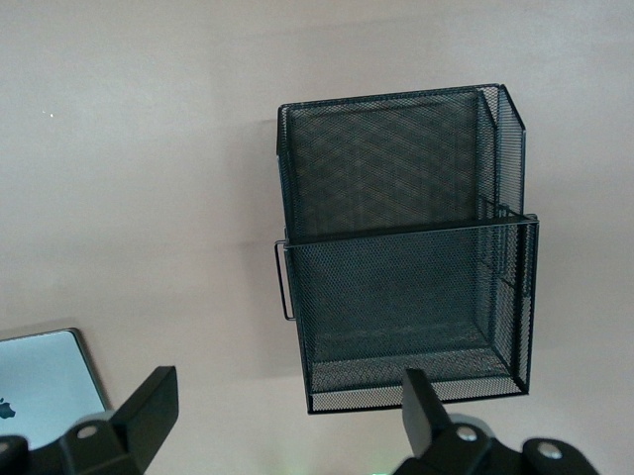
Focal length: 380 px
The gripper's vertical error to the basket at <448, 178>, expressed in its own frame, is 99 mm up.
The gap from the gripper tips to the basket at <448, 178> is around 407 mm.
